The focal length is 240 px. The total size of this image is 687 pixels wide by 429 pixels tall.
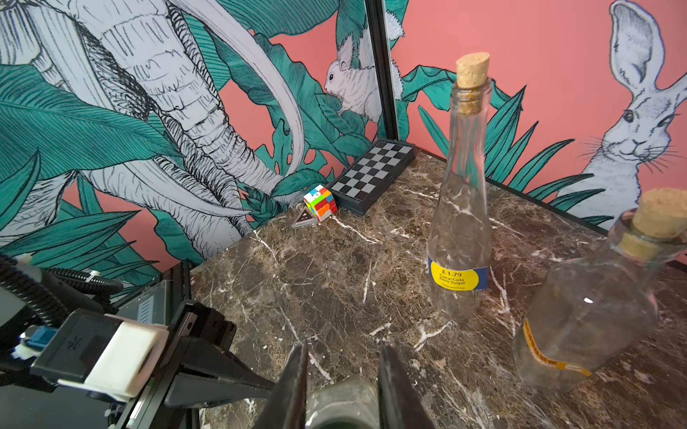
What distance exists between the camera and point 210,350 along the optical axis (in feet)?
0.652

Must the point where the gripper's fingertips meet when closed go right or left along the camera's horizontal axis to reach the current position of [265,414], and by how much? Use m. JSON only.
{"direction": "left", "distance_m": 0.020}

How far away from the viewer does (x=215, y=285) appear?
1.893 ft

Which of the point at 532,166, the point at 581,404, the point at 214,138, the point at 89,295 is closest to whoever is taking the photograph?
the point at 89,295

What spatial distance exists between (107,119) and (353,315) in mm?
583

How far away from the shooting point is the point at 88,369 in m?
0.126

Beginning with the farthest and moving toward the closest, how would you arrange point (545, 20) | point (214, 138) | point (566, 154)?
point (214, 138), point (566, 154), point (545, 20)

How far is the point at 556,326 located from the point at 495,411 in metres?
0.160

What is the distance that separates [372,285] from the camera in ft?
1.503

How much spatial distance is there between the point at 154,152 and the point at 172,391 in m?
0.514

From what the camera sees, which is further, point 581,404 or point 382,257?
point 382,257

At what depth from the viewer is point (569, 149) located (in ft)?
1.356

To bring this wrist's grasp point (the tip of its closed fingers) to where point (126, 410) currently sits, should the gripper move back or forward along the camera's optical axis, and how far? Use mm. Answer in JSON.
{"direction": "forward", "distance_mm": 79}

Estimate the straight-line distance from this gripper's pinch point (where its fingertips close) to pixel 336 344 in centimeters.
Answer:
34.1

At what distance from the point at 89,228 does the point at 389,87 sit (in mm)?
819

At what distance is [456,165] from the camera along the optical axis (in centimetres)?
22.5

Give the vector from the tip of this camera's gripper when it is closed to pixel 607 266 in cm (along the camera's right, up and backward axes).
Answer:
(18.6, 2.1, -7.2)

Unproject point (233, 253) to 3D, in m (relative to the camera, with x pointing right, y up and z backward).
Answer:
(-0.280, -0.081, -0.634)

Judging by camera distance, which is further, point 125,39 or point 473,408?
point 125,39

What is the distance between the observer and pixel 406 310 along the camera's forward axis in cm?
40.9

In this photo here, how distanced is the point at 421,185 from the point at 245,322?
1.625 ft

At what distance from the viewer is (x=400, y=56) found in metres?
0.627

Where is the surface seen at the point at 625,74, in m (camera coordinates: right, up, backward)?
(0.380, 0.182, -0.320)

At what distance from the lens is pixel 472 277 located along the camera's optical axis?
0.944 ft

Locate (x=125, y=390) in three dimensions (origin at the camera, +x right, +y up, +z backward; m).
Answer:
(-0.117, -0.086, -0.130)

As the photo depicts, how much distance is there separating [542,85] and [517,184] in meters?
0.193

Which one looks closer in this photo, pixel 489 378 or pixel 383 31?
pixel 489 378
